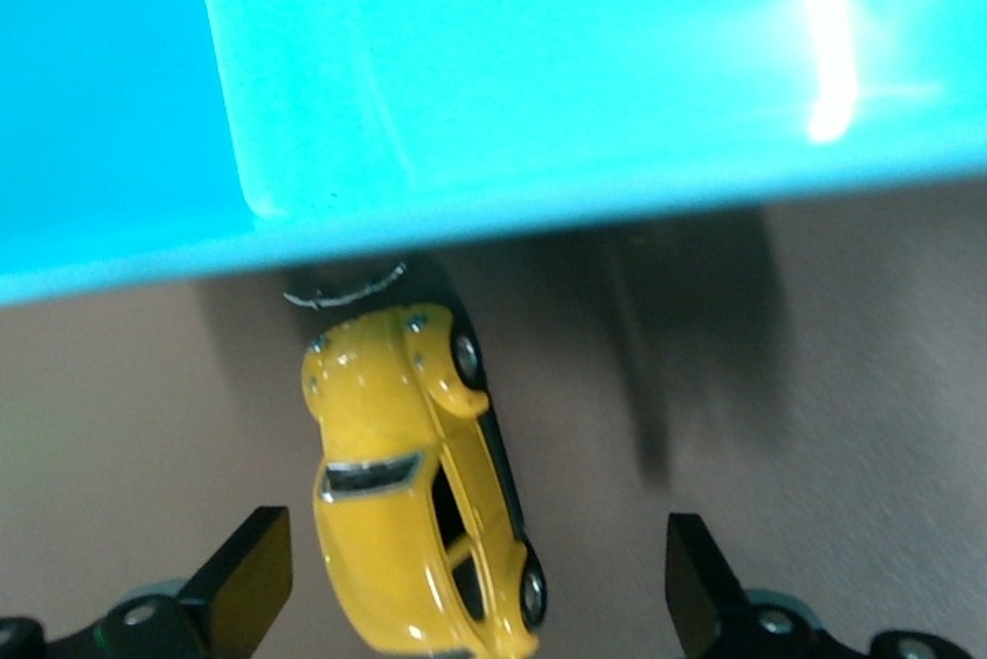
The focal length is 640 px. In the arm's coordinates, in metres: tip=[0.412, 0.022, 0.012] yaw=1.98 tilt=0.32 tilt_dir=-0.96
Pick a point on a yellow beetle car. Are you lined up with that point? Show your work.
Yellow beetle car: pixel (436, 575)
Going straight down, the gripper lands at: (479, 548)
Error right in the picture: about -0.006 m
Error up in the picture: about -0.001 m
Picture right, in the arm's axes = (cos(yaw), sin(yaw)) = (cos(1.98), sin(1.98)) = (-0.398, 0.917)
Picture up, in the arm's axes = (-sin(yaw), cos(yaw)) = (-0.917, -0.398)
Move = error right * picture right + error up * picture up = -0.006 * (-0.398, 0.917) + (-0.001) * (-0.917, -0.398) = (0.003, -0.005) m
New position = tip + move = (0.412, 0.022) + (0.003, -0.005) = (0.415, 0.017) m
Distance to move = sqrt(0.003^2 + (-0.005)^2) = 0.006 m
Lined up (within 0.02 m)? 0.006 < 0.02, so yes
